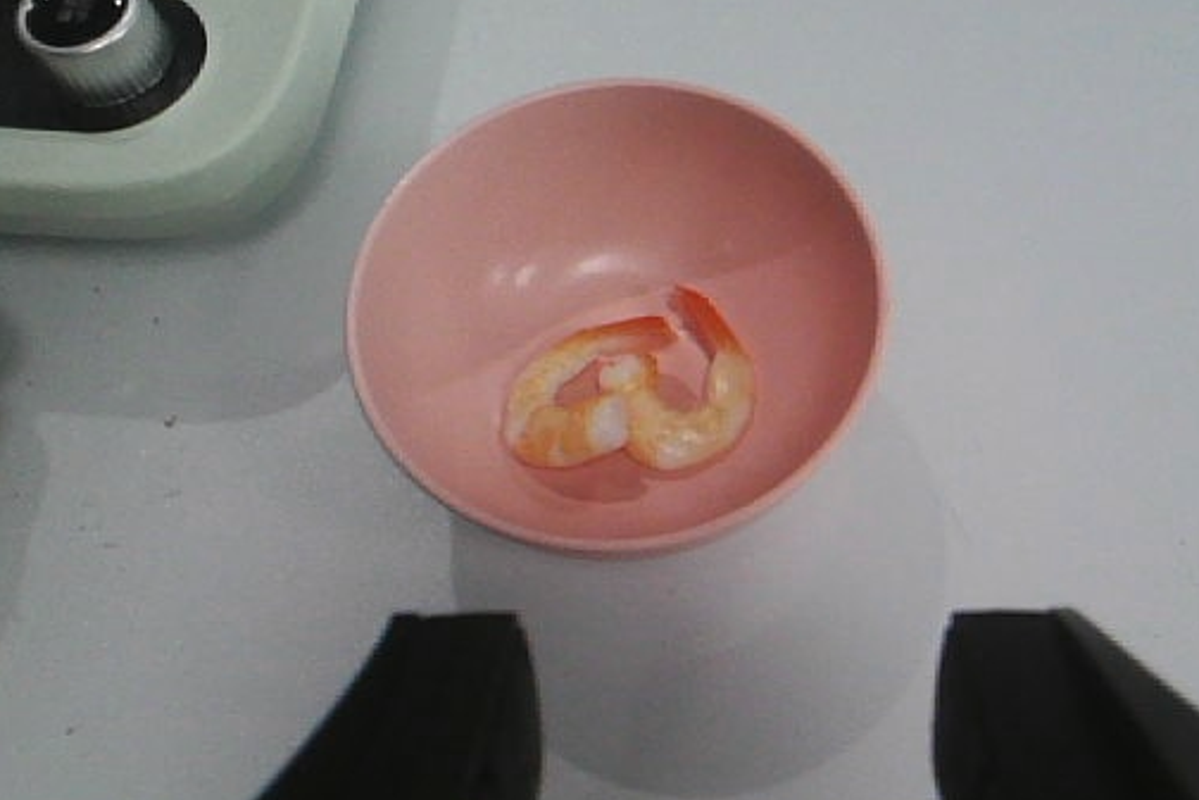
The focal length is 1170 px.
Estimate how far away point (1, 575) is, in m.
0.33
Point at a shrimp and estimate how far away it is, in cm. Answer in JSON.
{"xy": [550, 434], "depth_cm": 32.1}
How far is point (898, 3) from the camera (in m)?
0.41
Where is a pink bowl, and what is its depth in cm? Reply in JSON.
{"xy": [550, 222], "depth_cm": 33.9}
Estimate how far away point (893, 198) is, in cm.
37.7
